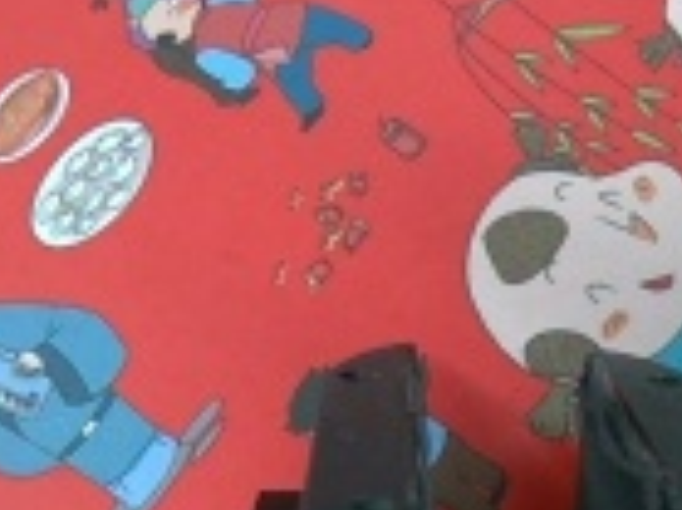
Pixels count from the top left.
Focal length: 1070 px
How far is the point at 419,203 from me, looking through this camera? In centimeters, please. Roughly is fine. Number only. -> 11
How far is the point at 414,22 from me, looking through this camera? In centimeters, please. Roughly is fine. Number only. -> 12
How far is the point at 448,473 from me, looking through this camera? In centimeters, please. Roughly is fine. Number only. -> 10
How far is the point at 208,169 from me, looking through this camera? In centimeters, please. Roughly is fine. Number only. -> 11
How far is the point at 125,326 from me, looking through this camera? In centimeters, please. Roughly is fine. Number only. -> 11
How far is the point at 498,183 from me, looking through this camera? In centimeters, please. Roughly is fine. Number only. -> 11
